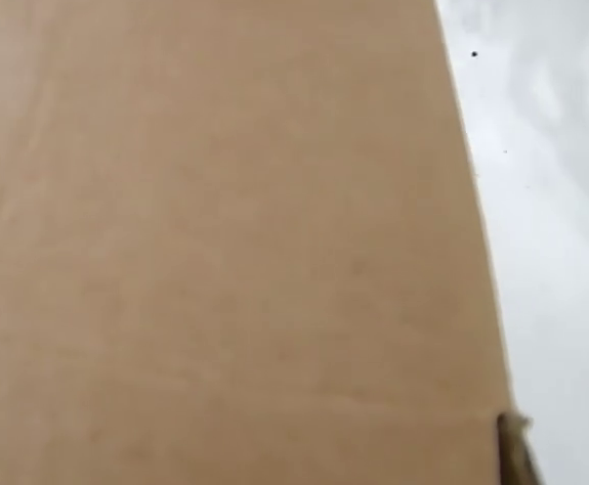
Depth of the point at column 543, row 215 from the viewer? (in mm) 220 millimeters.
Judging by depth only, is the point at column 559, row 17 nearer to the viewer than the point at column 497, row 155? Yes.
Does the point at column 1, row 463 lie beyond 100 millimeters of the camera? No.
